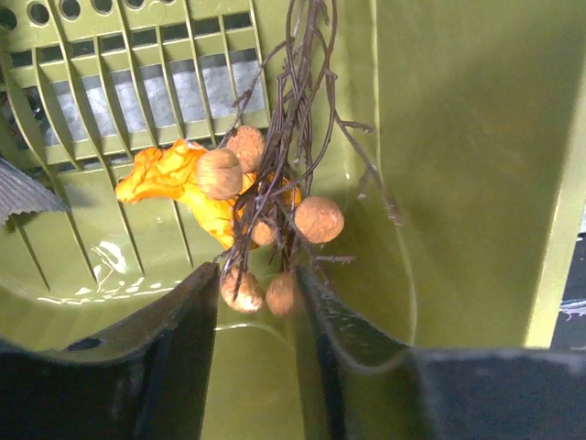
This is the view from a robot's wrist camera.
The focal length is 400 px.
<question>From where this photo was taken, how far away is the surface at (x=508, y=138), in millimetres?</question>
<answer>The depth is 101 mm.</answer>
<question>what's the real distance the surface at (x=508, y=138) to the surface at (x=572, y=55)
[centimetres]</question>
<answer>The distance is about 2.5 cm.</answer>
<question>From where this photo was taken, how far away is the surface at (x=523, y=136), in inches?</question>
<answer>Somewhere near 3.8 in.</answer>
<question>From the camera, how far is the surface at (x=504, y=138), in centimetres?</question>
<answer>The camera is 10.2 cm from the surface at (x=504, y=138).</answer>
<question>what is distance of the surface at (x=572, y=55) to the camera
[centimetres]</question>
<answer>Close to 7.9 cm.</answer>
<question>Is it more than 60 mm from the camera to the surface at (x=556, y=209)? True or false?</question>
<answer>True.</answer>
